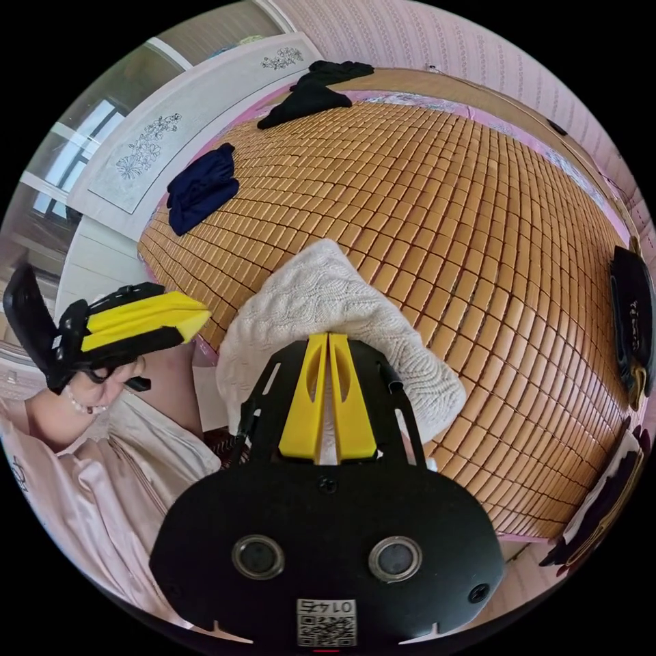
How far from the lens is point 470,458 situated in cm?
15.8

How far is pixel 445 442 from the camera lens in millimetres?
170

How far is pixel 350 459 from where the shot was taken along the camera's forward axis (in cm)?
5.7

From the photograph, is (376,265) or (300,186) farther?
(300,186)

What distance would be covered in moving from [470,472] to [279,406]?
24.3cm

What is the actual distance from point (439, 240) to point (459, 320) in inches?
4.25

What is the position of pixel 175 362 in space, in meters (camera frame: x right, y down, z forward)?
(-0.321, 0.056, 0.324)

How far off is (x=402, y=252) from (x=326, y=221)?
125 millimetres

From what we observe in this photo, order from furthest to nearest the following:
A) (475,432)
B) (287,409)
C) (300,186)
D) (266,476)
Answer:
(300,186), (475,432), (287,409), (266,476)

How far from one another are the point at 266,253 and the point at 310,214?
3.77 inches

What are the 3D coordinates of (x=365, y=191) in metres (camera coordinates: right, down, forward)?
(0.059, -0.232, 0.257)

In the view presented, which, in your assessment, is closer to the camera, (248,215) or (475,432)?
(475,432)

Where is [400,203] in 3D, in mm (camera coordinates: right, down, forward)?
(106, -195, 235)

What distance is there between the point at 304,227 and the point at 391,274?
0.511 feet

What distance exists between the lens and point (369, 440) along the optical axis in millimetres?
61

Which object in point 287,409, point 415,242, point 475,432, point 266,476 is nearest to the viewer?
point 266,476

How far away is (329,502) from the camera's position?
0.040 meters

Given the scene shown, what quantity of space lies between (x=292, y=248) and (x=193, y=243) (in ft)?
0.984

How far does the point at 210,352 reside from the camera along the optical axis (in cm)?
28.4

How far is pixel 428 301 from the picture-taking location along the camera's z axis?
0.204m

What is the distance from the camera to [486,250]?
0.188 m

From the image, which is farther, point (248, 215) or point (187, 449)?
point (248, 215)

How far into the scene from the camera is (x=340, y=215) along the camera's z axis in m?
0.256
